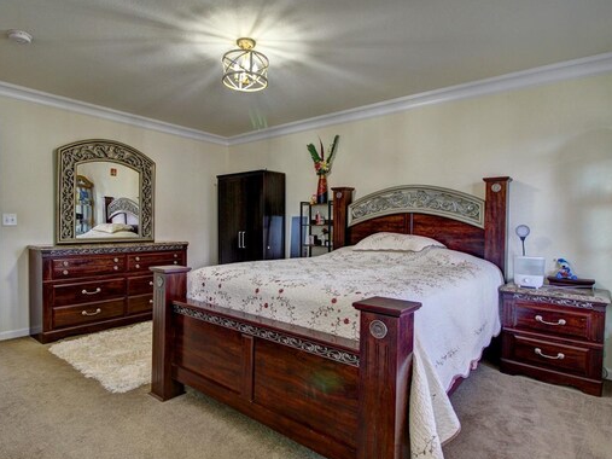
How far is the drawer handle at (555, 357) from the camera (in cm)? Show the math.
Edges: (533, 351), (564, 357)
True size ≈ 25.1 cm
Apparent size = sqrt((564 - 533)^2 + (357 - 351)^2) = 32 px
Focal length ≈ 370 px
Distance = focal length * true size / apparent size = 370 * 25.1 / 32 = 290.2 cm
